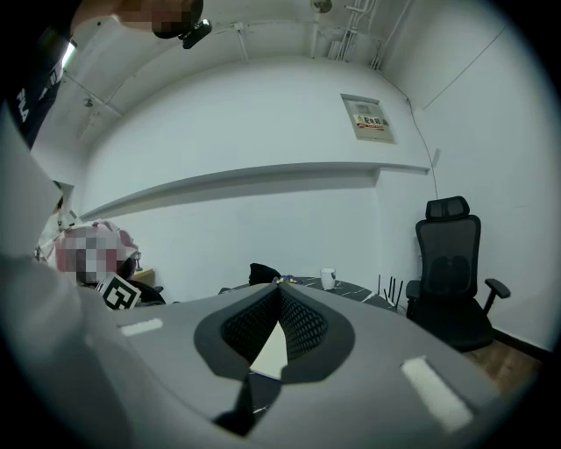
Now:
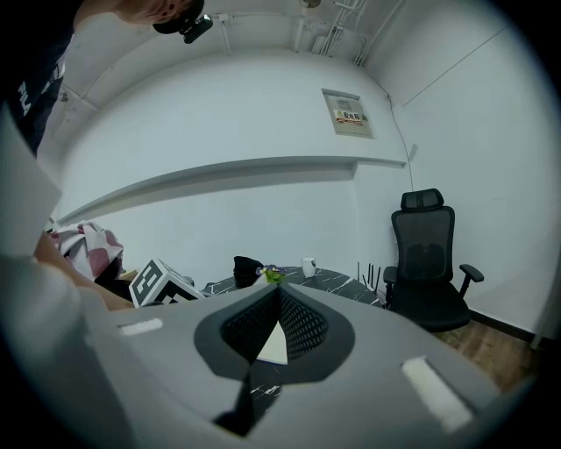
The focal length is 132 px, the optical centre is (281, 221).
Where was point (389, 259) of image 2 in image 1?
[412, 272]
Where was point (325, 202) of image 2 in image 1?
[346, 210]
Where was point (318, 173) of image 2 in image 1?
[339, 180]
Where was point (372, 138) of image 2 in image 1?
[394, 143]
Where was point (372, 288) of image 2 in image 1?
[393, 303]
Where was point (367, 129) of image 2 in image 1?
[389, 134]
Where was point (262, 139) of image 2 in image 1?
[282, 146]
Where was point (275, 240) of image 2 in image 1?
[293, 249]
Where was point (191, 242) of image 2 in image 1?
[208, 246]
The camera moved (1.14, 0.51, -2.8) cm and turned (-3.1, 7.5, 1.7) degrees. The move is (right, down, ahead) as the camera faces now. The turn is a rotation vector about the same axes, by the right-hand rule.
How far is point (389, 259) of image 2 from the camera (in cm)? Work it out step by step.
Match in image 1: (412, 272)
Lens distortion: too large to triangulate
Estimated depth ≈ 100.1 cm
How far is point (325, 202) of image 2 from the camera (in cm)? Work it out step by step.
Match in image 1: (346, 210)
Lens distortion: small
With the camera's turn undone = (346, 210) rotated by (3.1, -7.5, -1.7) degrees = (326, 202)
Parallax in x = 326 − 325 = 1 px, too small to triangulate
Estimated depth ≈ 103.7 cm
